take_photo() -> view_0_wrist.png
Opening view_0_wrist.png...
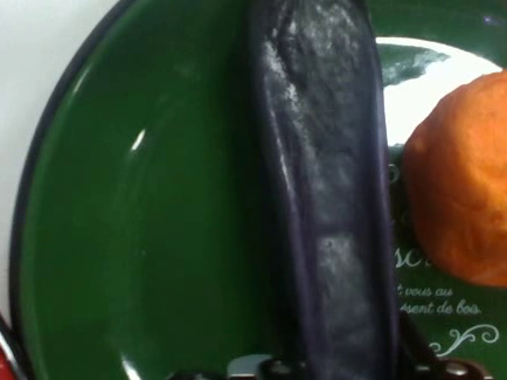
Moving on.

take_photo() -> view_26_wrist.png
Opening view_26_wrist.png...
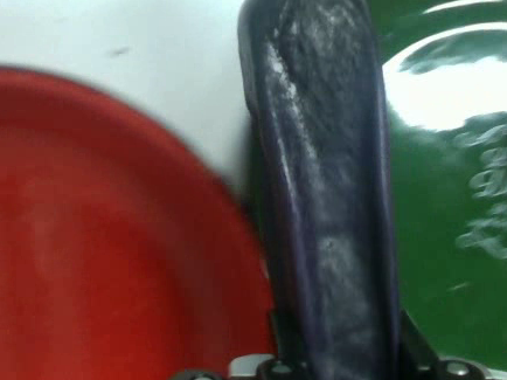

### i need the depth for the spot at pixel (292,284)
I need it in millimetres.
163 mm

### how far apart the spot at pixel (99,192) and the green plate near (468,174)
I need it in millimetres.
157 mm

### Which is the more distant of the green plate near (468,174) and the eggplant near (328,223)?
The green plate

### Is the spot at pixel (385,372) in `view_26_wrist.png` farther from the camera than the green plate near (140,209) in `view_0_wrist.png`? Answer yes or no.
No

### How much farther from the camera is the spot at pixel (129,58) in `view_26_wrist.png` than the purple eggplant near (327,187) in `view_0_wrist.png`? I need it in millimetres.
151 mm

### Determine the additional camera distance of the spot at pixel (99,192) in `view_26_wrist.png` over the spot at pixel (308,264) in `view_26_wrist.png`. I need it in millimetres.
140 mm

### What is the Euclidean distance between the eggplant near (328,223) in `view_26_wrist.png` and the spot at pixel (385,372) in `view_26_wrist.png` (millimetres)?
36 mm

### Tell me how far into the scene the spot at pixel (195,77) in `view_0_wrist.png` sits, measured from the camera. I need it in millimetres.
231 mm

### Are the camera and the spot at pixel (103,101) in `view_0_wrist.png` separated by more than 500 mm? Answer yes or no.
No

